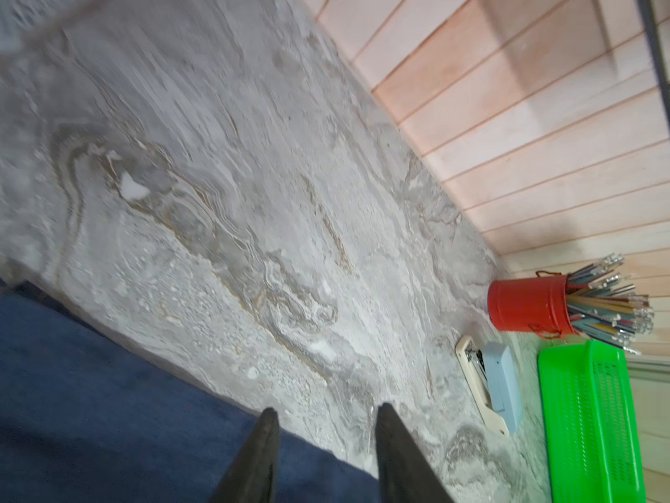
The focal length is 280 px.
Next: the point at (328,481) or the point at (332,19), which is closer to the camera?
I'd say the point at (328,481).
Estimate the camera's range to the point at (355,60).
It's roughly 16.3 inches from the lens.
Tell me which of the point at (463,482) and the point at (250,307) is more distant from the lens.
That would be the point at (463,482).
How far is it from the point at (372,48) over to the point at (250,307)?
approx 14.2 inches
does the point at (382,226) sit further than 11 inches away from the lens
Return a boolean.
true
